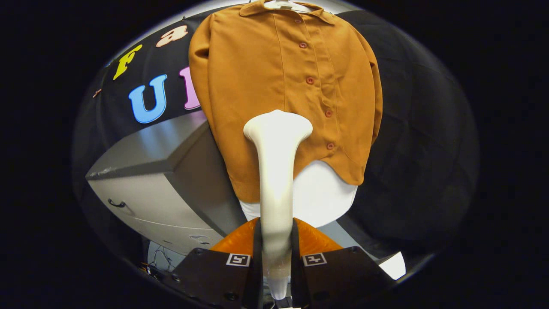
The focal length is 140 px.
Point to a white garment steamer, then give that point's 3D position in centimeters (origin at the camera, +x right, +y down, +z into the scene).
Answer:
(276, 171), at (-0.1, 1.3, 13.5)

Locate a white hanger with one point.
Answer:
(283, 4)

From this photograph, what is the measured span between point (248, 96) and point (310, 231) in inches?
9.65

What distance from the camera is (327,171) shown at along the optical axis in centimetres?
32.7

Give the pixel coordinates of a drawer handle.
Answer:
(116,203)

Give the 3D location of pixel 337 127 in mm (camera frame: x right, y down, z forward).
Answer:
(132, -83, 281)

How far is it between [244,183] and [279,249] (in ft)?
0.70

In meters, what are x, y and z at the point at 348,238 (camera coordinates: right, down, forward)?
(0.589, 0.748, 0.889)

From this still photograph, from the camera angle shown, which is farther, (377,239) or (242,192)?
(377,239)

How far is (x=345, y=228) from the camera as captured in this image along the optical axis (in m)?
0.96

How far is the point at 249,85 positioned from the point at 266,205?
223mm

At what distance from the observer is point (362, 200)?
2.528 ft

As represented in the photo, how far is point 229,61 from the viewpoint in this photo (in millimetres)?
184

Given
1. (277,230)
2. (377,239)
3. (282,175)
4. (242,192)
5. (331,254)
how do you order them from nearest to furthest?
(331,254)
(277,230)
(282,175)
(242,192)
(377,239)

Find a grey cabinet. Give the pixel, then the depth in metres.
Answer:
(163, 180), 0.130 metres

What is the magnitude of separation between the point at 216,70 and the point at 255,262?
0.995ft

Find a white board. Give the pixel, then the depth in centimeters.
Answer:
[326, 193], 34.7 centimeters

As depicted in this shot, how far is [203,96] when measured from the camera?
20.8 cm

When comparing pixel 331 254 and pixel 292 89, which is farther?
pixel 292 89

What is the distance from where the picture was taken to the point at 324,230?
40.21 inches

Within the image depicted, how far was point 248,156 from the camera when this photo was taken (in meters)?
0.27

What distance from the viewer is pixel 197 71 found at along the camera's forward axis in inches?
6.99

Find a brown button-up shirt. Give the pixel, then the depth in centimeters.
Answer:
[274,86], 22.4 centimeters
